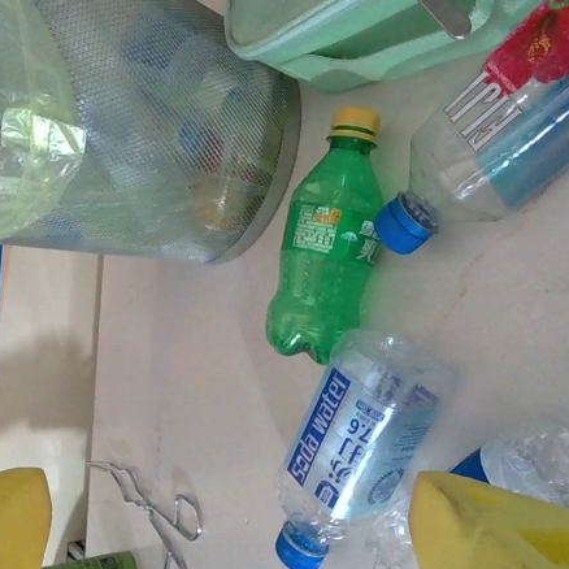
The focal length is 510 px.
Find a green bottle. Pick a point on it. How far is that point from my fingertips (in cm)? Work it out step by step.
Where the fingertips would meet: at (230, 494), depth ~ 9.4 cm
Green bottle: at (328, 250), depth ~ 30.7 cm
Ahead = object depth - fingertip depth = 30.7 - 9.4 = 21.3 cm
Right of the fingertips ~ 6.1 cm
Down from the fingertips ~ -7.1 cm
Straight-line distance = sqrt(ahead**2 + right**2 + down**2) = sqrt(21.3**2 + 6.1**2 + (-7.1)**2) = 23.3 cm
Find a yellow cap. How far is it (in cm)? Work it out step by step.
Pixel: (354, 122)
Edges: (332, 119), (378, 127)
Span in the image = sqrt((378 - 332)**2 + (127 - 119)**2) = 47 px
Real span ~ 2.9 cm
Distance from the camera = focal length * real span / span in the image = 510 * 2.9 / 47 = 31.5 cm
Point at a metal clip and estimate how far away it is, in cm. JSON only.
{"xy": [126, 481], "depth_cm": 62.1}
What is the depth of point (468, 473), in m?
0.23
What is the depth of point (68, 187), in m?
0.32
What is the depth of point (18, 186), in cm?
30.5
